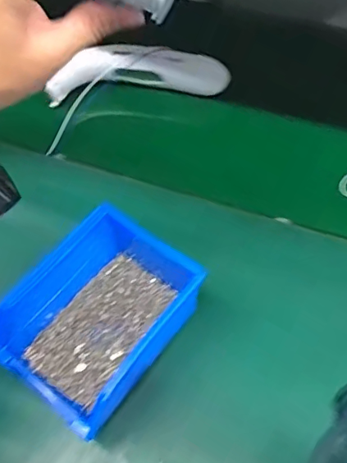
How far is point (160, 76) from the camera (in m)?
0.521
